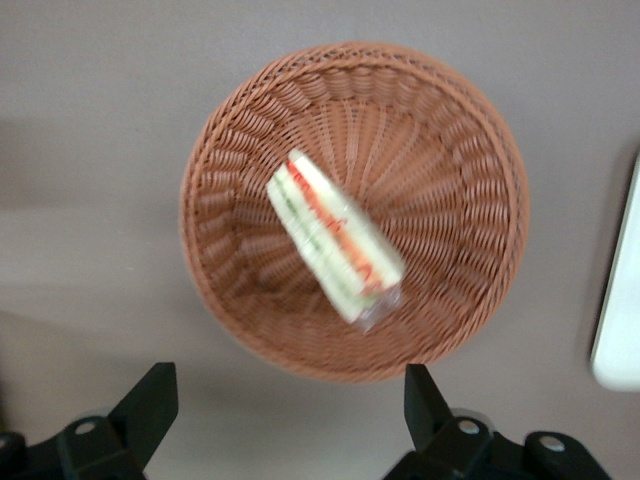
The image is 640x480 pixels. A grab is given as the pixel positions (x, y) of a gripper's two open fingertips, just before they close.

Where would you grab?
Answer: [[316, 291], [392, 233]]

